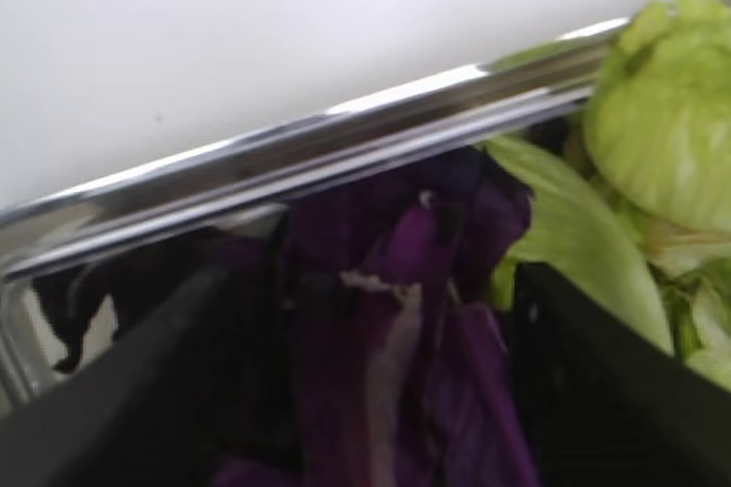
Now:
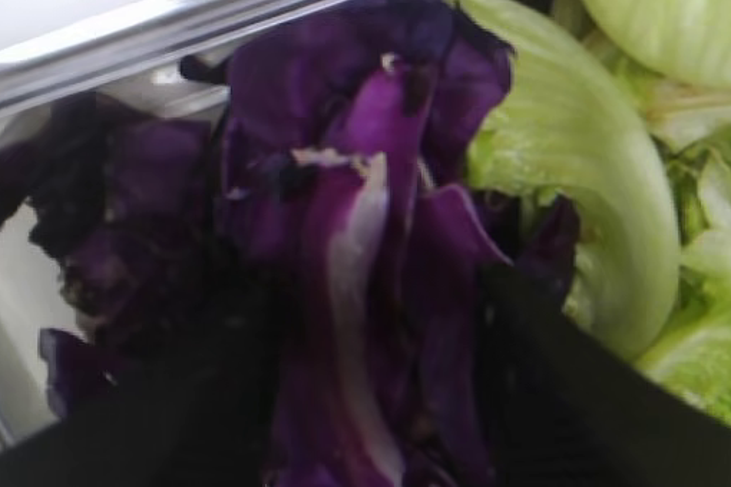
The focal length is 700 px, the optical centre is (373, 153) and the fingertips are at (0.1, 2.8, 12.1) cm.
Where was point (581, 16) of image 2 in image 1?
[588, 162]
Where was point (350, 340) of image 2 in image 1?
[381, 447]
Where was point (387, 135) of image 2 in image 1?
[422, 263]
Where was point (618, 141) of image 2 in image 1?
[621, 273]
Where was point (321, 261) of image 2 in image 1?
[362, 375]
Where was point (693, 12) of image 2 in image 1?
[684, 174]
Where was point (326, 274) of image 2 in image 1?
[365, 387]
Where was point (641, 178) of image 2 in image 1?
[640, 305]
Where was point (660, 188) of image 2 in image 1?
[656, 313]
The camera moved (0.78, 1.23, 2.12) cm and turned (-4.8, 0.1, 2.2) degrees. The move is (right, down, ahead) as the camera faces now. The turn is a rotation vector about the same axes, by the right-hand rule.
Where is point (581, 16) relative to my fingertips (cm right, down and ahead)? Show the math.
Same point in image 1: (588, 162)
Lens distortion: small
Without the rotation = (588, 162) rotated by (4.8, -0.1, -2.2) degrees = (586, 95)
Shift in y = 95 − 16 = 79 px
Pixels from centre = 95 − 153 = -58 px
Depth = (focal length × move down − pixels from centre × move ahead) ÷ shift = (700 × 1.23 − (-58) × 2.12) ÷ 79 = (861 − (-122.96)) ÷ 79 = 983.96 ÷ 79 = 12.5 cm
Right of the camera = (x − centre x) × depth ÷ focal length = (581 − 373) × 12.5 ÷ 700 = 3.7 cm
Down from the camera = (y − centre y) × depth ÷ focal length = (16 − 153) × 12.5 ÷ 700 = -2.4 cm
Offset = (right, down, depth) − fingertips = (3.7, -2.4, 12.5) − (0.1, 2.8, 12.1) = (3.6, -5.2, 0.4) cm
Would closing now pinch that exact spot? no
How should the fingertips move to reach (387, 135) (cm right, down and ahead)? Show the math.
Same point in image 1: (422, 263)
Lens distortion: small
Without the rotation = (422, 263) rotated by (4.8, -0.1, -2.2) degrees = (423, 202)
Shift in y = 202 − 135 = 67 px
Pixels from centre = 202 − 153 = 49 px
Depth = (focal length × move down − pixels from centre × move ahead) ÷ shift = (700 × 1.23 − 49 × 2.12) ÷ 67 = (861 − 103.88) ÷ 67 = 757.12 ÷ 67 = 11.3 cm
Right of the camera = (x − centre x) × depth ÷ focal length = (387 − 373) × 11.3 ÷ 700 = 0.2 cm
Down from the camera = (y − centre y) × depth ÷ focal length = (135 − 153) × 11.3 ÷ 700 = -0.3 cm
Offset = (right, down, depth) − fingertips = (0.2, -0.3, 11.3) − (0.1, 2.8, 12.1) = (0.1, -3.1, -0.8) cm
Would closing now pinch that exact spot? no
